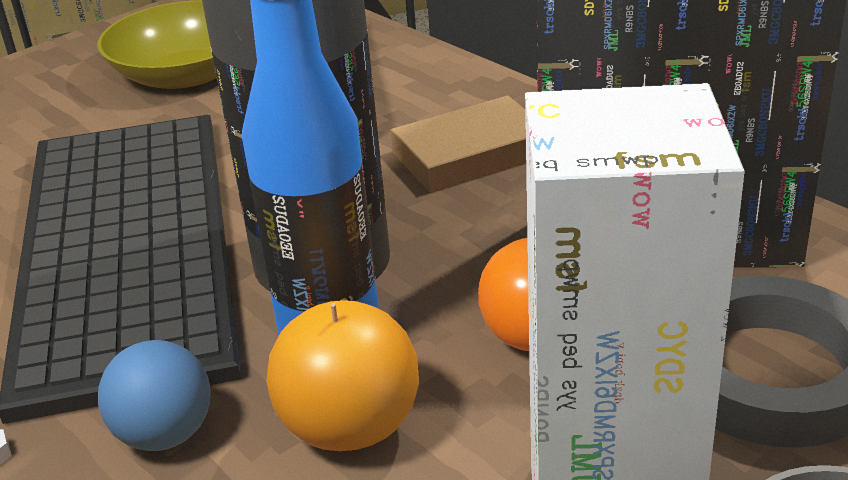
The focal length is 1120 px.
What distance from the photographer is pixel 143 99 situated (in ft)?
3.02

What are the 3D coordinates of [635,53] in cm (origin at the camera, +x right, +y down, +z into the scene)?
(11.4, -10.1, 60.4)

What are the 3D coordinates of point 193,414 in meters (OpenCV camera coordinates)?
(-0.116, 0.088, 0.565)

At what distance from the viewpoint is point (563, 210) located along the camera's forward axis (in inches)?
15.46

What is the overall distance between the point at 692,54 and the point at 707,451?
0.24 metres

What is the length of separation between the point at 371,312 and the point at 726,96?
0.757 feet

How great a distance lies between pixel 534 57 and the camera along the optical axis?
4.088 feet

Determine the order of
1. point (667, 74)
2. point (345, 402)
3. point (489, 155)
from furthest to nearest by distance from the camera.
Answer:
point (489, 155)
point (667, 74)
point (345, 402)

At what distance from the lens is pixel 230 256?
0.73 m

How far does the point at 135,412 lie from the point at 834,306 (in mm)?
373

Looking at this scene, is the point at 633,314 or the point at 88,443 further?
the point at 88,443

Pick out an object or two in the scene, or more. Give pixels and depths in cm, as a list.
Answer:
- keyboard (118,263): 70.2 cm
- box (628,279): 40.9 cm

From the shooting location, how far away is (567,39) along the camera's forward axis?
0.60 metres

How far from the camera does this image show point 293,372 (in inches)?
21.29

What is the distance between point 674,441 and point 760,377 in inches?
6.51

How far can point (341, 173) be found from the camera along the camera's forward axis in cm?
56.8

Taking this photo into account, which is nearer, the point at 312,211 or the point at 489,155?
the point at 312,211

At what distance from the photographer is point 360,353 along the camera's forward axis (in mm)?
539
